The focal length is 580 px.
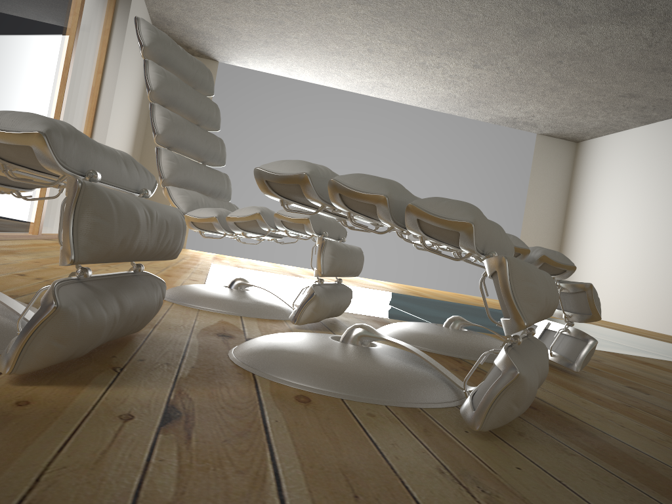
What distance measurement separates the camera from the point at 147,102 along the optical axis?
7110 millimetres

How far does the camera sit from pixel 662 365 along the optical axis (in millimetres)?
2684

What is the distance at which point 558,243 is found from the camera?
8.44m

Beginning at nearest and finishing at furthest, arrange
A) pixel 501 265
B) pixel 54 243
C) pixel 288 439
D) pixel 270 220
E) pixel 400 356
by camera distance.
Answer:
pixel 288 439
pixel 501 265
pixel 400 356
pixel 270 220
pixel 54 243

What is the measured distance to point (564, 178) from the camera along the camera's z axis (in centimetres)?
847

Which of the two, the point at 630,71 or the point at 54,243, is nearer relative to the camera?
the point at 54,243

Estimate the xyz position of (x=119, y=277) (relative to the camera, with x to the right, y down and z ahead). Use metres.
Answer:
(-0.42, 0.08, 1.13)

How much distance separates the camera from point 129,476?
59 centimetres

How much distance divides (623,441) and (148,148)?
7.04 meters

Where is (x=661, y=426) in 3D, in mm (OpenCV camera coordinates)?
(722, 425, 1291)

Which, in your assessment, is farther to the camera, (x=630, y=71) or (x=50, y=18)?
(x=630, y=71)

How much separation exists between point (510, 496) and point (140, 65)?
6392 mm

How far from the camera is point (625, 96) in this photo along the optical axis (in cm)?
627

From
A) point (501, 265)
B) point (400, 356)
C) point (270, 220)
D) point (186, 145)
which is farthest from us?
point (186, 145)

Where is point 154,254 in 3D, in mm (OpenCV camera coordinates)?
(-352, 38, 1128)

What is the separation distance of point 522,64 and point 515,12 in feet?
3.87

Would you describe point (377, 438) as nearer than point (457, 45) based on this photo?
Yes

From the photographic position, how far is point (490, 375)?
0.97 metres

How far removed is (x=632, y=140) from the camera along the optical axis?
24.0 feet

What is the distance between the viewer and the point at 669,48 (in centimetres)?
493

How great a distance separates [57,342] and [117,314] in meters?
0.18

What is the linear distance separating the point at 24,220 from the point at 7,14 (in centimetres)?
141

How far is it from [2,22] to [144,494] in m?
3.25
